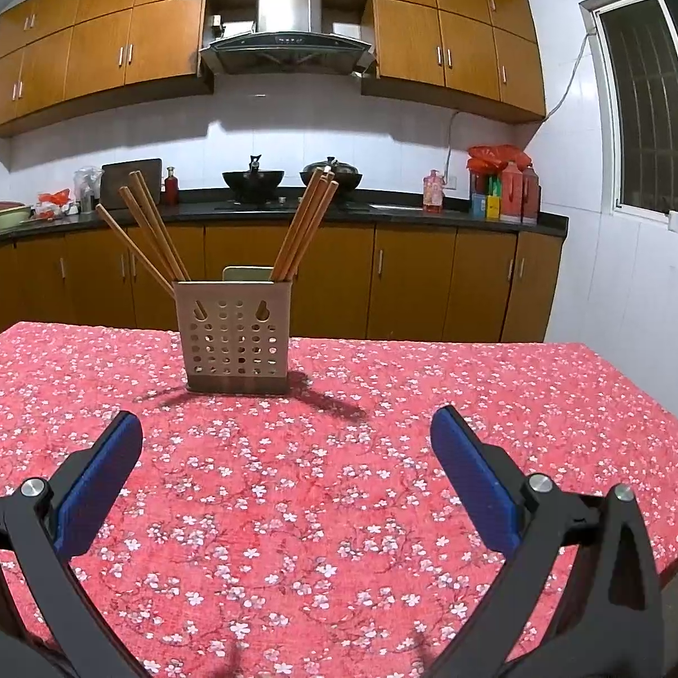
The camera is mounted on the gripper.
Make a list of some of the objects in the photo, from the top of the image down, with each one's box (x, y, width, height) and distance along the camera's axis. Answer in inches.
wooden cabinet: [65, 9, 67, 90], 52.7 in
wooden cabinet: [440, 11, 60, 89], 53.7 in
wooden cabinet: [494, 28, 52, 89], 52.6 in
wooden cabinet: [290, 225, 84, 114], 62.6 in
wooden cabinet: [367, 226, 89, 115], 61.5 in
wooden cabinet: [443, 230, 73, 112], 60.6 in
wooden cabinet: [501, 232, 62, 110], 61.5 in

